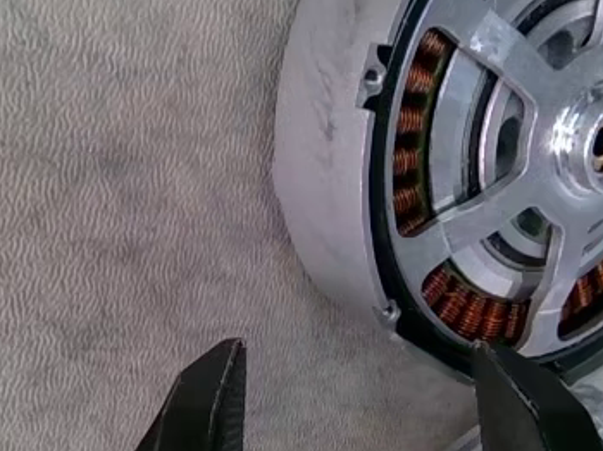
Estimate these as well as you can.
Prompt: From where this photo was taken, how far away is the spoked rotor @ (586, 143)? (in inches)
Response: 4.6 in.

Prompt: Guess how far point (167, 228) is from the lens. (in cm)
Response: 11.8 cm.

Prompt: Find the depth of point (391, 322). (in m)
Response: 0.114 m.

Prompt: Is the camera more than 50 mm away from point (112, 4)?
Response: Yes.

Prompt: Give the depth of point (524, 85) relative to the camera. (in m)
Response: 0.109 m.

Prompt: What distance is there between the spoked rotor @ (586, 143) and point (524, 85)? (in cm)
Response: 1.7 cm.

